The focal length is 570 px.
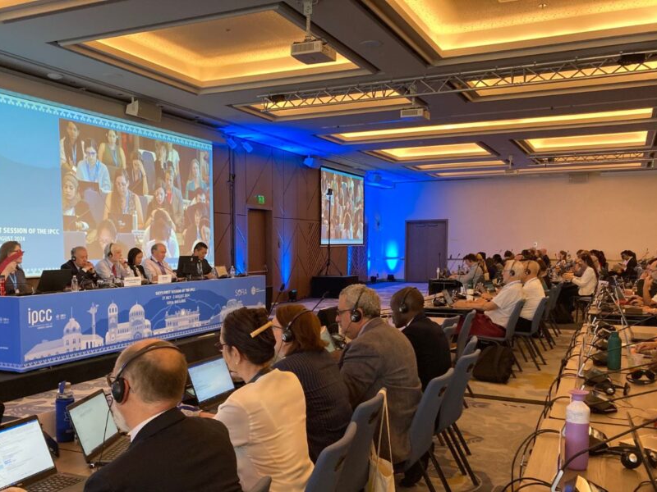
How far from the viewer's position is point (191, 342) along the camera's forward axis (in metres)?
6.66

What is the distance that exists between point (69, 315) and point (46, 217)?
2321mm

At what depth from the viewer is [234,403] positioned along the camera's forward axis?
189 centimetres

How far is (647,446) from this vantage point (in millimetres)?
2151

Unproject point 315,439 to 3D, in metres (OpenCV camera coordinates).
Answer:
(-0.05, 0.80, 2.33)

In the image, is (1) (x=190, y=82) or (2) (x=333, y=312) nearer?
(2) (x=333, y=312)

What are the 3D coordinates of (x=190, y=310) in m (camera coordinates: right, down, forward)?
(-1.78, 0.83, 7.24)

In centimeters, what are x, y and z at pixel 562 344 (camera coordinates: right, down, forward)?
(350, 148, 864)

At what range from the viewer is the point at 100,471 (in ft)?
4.37

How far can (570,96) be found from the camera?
8.31m

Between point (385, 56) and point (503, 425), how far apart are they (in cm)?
414

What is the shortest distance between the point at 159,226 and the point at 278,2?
5100mm

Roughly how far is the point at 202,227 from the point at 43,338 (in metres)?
5.12

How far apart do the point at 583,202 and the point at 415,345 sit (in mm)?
15445

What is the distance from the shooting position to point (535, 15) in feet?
21.0

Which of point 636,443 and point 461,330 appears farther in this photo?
point 461,330

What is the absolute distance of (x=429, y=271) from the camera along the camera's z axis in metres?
19.1

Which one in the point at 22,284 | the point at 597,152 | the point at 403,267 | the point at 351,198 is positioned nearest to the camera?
the point at 22,284

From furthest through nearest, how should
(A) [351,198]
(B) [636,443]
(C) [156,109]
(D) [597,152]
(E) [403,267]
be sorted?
(E) [403,267]
(A) [351,198]
(D) [597,152]
(C) [156,109]
(B) [636,443]

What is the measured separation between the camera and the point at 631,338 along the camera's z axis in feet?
15.3

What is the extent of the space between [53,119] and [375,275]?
13.1 m

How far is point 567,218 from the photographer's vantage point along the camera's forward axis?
57.4 ft
